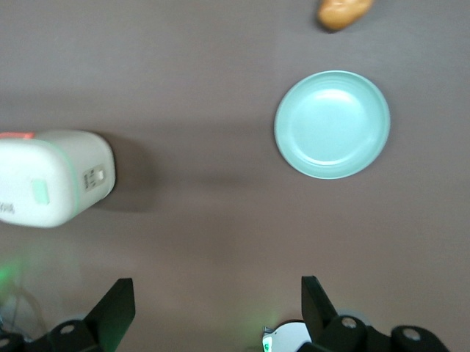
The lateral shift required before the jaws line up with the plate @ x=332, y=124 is 7.2 inches to the right.
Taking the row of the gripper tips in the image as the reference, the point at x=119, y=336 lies below it.
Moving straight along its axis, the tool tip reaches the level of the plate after 15.3 inches.
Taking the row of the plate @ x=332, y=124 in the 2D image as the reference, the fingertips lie below it.
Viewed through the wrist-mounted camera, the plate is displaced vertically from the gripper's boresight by 4.0 inches up.
